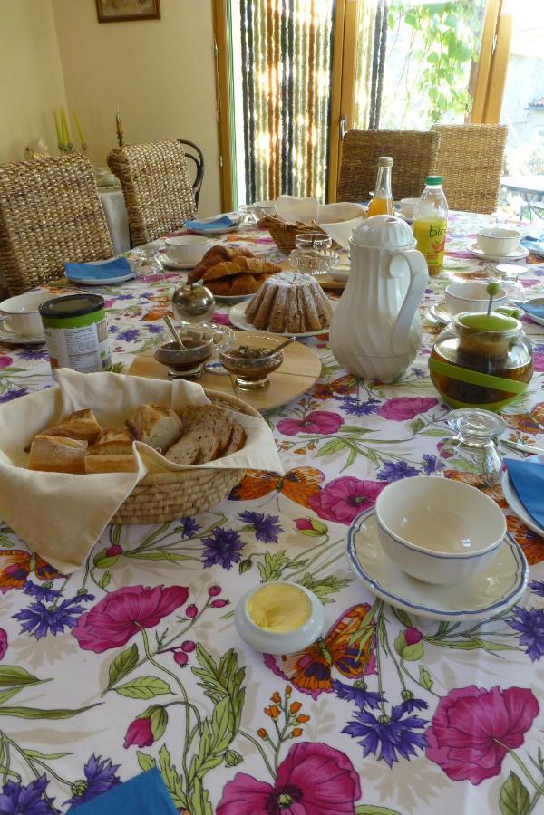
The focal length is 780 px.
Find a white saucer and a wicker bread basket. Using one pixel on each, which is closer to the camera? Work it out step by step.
White saucer: at (429, 595), depth ≈ 79.8 cm
Wicker bread basket: at (181, 484), depth ≈ 89.1 cm
Comparison: 79.8 < 89.1
Answer: white saucer
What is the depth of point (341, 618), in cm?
80.1
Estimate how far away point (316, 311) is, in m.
1.496
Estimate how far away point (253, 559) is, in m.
0.883
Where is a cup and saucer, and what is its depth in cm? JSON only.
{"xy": [438, 551], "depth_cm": 80.5}
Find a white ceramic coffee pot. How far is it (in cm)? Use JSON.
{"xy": [381, 302], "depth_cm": 123.6}
